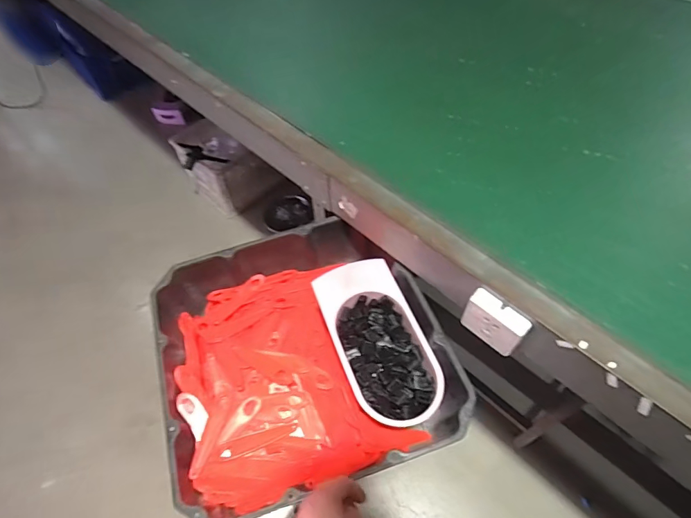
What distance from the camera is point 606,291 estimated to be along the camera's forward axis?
57.8cm

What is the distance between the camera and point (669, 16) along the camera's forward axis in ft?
3.17

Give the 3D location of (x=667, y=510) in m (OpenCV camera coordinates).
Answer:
(0.782, 0.609, 1.015)

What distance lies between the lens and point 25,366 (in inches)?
47.45

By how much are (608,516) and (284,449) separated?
0.94 m

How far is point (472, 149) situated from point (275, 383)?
1.713 feet

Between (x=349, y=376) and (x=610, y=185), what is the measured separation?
1.696 ft

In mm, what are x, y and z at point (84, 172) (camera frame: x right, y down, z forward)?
(-958, -317, 1533)

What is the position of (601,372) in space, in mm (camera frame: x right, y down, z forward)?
(316, 139, 515)

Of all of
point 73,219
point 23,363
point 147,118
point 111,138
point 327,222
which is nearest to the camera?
point 327,222

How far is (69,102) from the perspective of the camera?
1.87m

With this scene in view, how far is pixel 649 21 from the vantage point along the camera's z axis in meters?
1.00

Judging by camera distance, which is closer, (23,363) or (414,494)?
(414,494)

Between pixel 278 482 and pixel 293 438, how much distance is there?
6.3 cm

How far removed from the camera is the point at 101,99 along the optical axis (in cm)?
190.6

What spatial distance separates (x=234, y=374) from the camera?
66.6cm

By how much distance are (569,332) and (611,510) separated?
0.84 meters

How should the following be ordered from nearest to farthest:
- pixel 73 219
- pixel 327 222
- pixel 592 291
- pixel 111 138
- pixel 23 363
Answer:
pixel 592 291 → pixel 327 222 → pixel 23 363 → pixel 73 219 → pixel 111 138

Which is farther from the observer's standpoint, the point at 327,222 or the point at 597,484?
the point at 597,484

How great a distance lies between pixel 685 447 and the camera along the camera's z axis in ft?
1.60

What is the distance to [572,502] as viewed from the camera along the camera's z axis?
1.07 meters

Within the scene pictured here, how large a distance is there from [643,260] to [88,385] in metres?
1.36

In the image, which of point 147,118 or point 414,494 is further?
point 147,118
